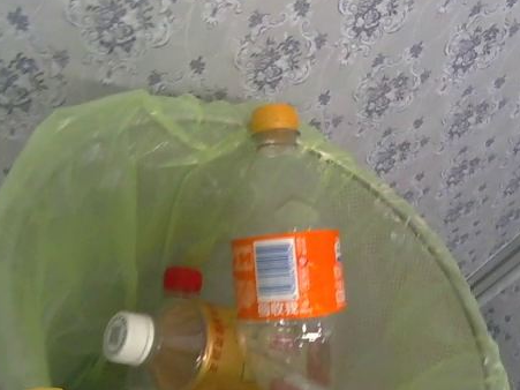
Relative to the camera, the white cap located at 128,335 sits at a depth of 10.4 inches.
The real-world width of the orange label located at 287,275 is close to 2.5 inches.
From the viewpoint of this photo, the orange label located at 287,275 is 10.1 inches away.
